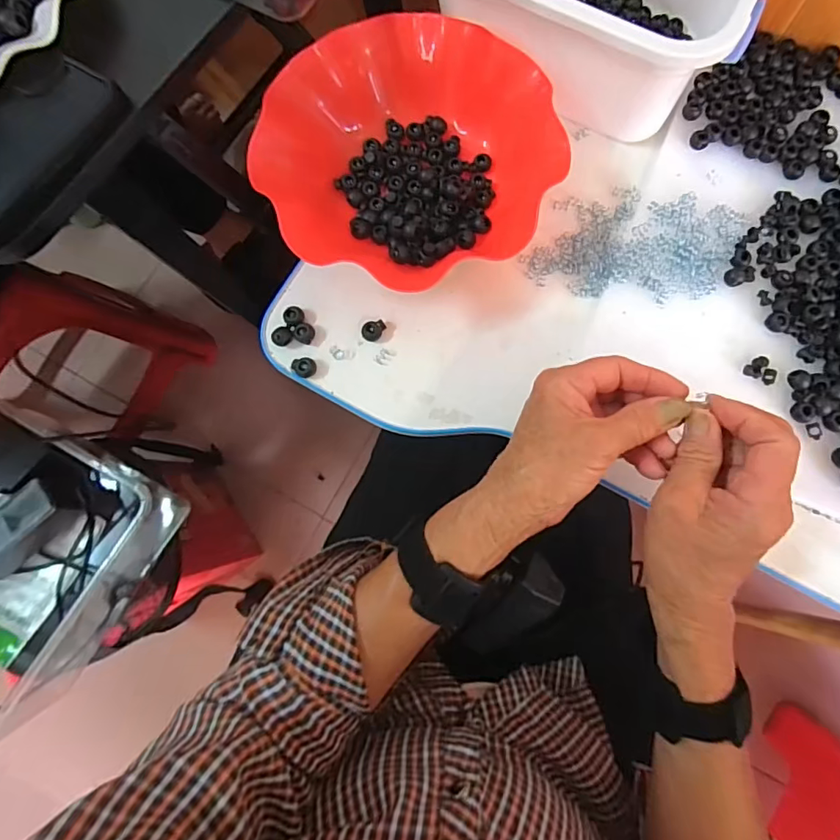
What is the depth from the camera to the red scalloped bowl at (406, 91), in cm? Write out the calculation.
Edges: (246, 159), (570, 159)
Real size parallel to the image plane ≈ 25.8 cm
Apparent size = 570 - 246 = 324 px
Focal length ≈ 510 px
Depth = focal length · real size / apparent size = 510 · 25.8 / 324 = 40.6 cm
